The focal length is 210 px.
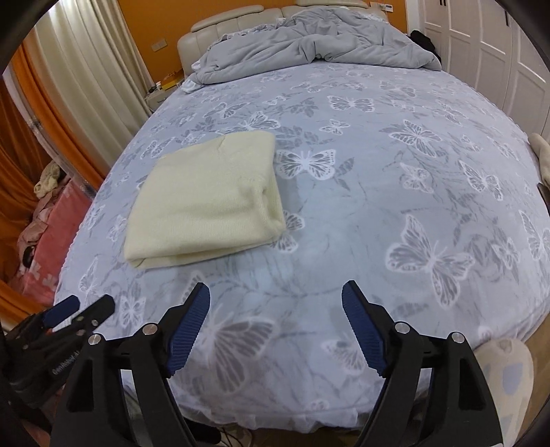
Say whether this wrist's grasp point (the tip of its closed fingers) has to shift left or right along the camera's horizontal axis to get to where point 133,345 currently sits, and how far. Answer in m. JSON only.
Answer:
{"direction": "left", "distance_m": 0.057}

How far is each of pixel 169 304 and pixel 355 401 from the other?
26.8 cm

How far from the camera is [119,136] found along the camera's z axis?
3.919 feet

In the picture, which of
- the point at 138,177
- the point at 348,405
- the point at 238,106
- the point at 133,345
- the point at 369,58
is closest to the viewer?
the point at 133,345

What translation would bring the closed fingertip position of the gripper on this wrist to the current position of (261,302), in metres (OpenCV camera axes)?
(-0.019, 0.047, 0.114)

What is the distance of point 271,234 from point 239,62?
1.061m

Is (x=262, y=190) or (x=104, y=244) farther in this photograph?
(x=104, y=244)

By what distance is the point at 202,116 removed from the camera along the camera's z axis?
609 mm

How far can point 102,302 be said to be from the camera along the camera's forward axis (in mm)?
125

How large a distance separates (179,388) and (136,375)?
22.9cm

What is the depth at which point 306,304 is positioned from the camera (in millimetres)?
231

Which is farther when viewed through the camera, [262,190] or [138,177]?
[138,177]

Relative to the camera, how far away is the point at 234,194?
0.270 m

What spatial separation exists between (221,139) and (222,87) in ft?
2.178

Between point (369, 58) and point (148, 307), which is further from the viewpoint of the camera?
point (369, 58)

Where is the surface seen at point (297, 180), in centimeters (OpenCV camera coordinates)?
(3.5, -8.4, 34.1)

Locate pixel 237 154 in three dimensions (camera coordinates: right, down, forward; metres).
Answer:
(-0.061, -0.122, 0.320)

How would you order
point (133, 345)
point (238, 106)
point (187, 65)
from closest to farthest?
point (133, 345) < point (238, 106) < point (187, 65)

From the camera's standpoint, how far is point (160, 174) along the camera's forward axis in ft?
1.043

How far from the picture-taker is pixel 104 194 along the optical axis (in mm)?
491

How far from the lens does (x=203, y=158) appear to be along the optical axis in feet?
1.078

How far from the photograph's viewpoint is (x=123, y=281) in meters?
0.299

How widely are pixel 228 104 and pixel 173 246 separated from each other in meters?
0.575

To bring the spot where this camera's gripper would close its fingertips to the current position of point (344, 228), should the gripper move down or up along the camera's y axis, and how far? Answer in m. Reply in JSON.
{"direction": "up", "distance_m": 0.041}

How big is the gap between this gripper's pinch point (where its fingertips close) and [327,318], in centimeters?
12.0

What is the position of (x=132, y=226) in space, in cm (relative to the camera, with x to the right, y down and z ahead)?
(-21.9, -0.8, 27.3)

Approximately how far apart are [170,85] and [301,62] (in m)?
1.275
